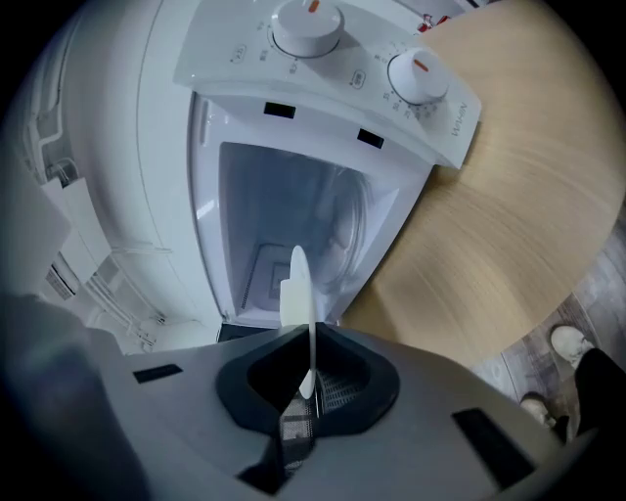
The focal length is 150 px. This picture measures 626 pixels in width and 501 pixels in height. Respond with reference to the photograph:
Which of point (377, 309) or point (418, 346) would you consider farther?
point (377, 309)

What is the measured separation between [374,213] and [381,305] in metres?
0.13

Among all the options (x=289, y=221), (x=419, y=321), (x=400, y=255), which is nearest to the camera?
(x=419, y=321)

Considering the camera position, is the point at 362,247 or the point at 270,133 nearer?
the point at 270,133

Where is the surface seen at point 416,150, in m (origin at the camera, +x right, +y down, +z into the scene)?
(0.089, -0.088, 0.100)

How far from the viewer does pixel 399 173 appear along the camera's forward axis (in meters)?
0.12

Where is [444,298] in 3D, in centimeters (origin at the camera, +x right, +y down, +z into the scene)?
(12.5, 4.6, 11.2)

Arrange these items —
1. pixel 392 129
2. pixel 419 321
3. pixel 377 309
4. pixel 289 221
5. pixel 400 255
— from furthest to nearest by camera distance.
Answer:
pixel 289 221
pixel 377 309
pixel 400 255
pixel 419 321
pixel 392 129

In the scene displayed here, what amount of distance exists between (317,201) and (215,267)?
31.0 centimetres

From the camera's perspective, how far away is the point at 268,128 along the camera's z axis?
0.305 ft

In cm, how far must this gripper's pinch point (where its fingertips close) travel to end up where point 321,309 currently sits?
21.0

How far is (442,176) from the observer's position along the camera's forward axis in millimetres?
119

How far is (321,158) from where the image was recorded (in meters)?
0.11

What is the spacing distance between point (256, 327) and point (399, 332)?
0.800 ft

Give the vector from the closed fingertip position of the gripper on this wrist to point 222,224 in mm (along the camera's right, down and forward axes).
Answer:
(-91, -81, 34)

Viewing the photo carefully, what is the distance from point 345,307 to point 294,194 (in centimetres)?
31.4

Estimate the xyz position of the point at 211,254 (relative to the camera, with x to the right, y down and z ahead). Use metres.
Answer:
(-0.123, 0.005, 0.157)

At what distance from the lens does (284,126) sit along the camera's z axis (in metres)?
0.09

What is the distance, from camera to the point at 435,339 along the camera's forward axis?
0.11m

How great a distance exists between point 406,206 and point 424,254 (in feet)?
0.19

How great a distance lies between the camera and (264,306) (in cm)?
29.3

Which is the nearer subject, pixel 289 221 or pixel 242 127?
pixel 242 127

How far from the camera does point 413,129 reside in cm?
7.8

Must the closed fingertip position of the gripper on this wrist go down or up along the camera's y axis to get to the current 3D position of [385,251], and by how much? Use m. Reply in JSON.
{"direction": "up", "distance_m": 0.051}

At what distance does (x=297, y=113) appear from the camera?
3.46 inches

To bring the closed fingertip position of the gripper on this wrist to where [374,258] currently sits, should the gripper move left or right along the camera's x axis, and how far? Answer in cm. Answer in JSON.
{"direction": "right", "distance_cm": 8.9}

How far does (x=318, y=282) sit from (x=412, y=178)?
27.6 cm
